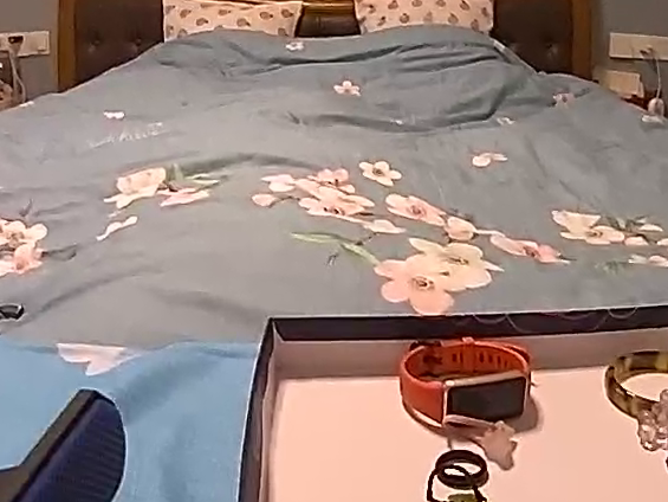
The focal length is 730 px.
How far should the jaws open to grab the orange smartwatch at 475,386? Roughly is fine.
Best guess: 6 centimeters.
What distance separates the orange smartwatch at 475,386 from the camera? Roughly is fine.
Close to 33 centimeters.
